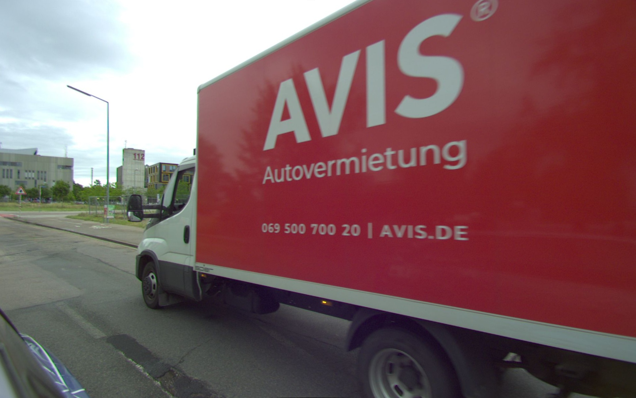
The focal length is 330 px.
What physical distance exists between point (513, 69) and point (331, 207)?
1377 mm

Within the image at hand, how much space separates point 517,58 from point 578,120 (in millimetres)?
449

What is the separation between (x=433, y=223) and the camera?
1.95 meters

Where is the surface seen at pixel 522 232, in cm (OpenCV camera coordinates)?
(104, 17, 165)

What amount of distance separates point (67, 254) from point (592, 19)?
1231cm

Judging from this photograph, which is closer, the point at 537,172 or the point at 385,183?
the point at 537,172

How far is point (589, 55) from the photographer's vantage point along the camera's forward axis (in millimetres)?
1503

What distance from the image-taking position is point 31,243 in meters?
12.6

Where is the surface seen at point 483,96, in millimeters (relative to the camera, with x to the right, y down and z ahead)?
(927, -536, 1795)

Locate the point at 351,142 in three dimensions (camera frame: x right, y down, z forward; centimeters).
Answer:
(28, -39, 240)

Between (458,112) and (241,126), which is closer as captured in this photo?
(458,112)

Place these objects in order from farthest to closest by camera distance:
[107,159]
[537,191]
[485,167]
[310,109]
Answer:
[107,159], [310,109], [485,167], [537,191]

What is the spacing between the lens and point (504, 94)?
5.69 ft

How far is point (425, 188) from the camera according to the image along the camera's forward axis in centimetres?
201

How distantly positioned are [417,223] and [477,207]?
348 millimetres

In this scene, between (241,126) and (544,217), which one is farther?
(241,126)

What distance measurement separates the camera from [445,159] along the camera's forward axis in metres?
1.93

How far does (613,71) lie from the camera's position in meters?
1.45

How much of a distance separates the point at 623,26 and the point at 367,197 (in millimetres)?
1478

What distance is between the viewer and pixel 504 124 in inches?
67.7

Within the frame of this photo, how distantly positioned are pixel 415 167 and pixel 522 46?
808 mm

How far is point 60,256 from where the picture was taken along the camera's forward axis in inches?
380

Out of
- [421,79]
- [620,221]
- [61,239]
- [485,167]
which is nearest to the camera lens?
[620,221]
